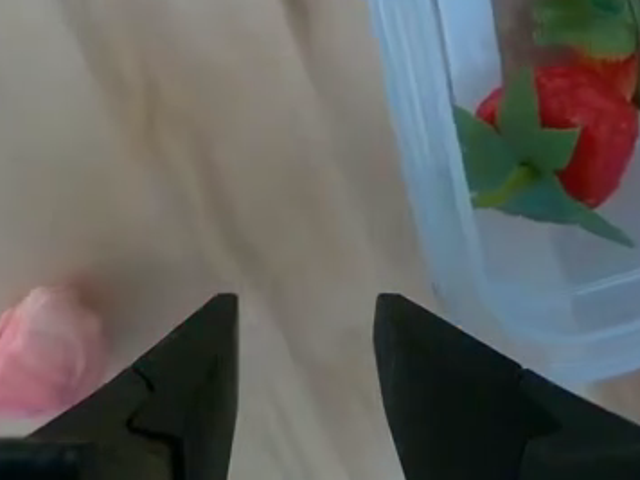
Tell me the distance from the camera to the surface at (471, 146).
14.2 cm

Tell me the distance from the camera to the surface at (509, 171).
14.3 cm

Can you tell if the surface at (554, 166) is more than 30 cm away from the camera? Write 1 for yes and 0 for no.
0

Estimate how far the surface at (259, 466) lies from the surface at (554, 166) in the physical scene.
10.8 cm

